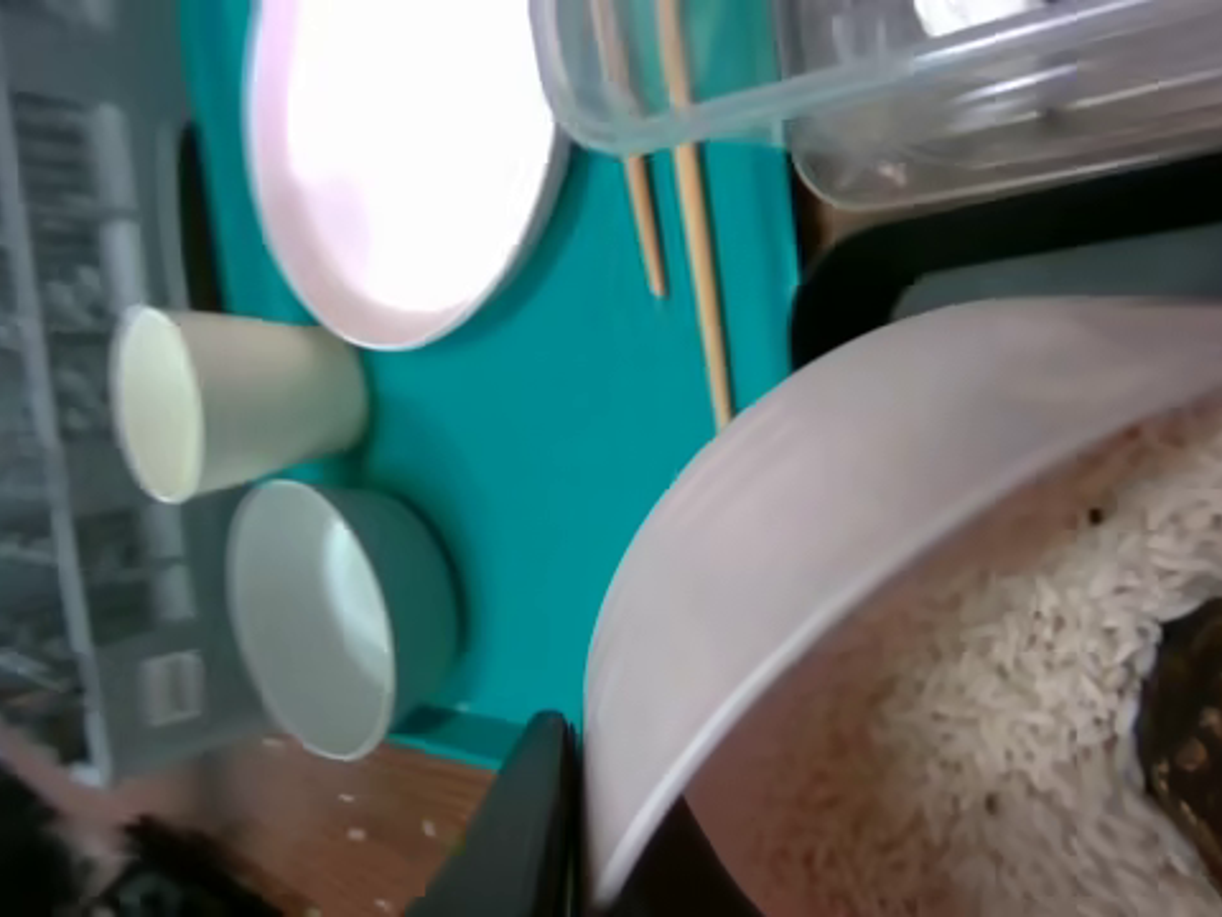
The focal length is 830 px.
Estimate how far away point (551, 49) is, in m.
0.155
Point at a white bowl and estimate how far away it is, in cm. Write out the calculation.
Pixel: (347, 676)
Edges: (335, 493), (354, 757)
Apparent size = √((354 - 335)² + (757 - 493)²) = 265 px
True size ≈ 11.1 cm
Depth = focal length · true size / apparent size = 830 · 11.1 / 265 = 34.8 cm
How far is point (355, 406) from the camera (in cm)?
36.0
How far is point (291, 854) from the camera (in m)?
0.495
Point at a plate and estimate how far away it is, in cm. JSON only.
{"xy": [411, 143], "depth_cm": 32.4}
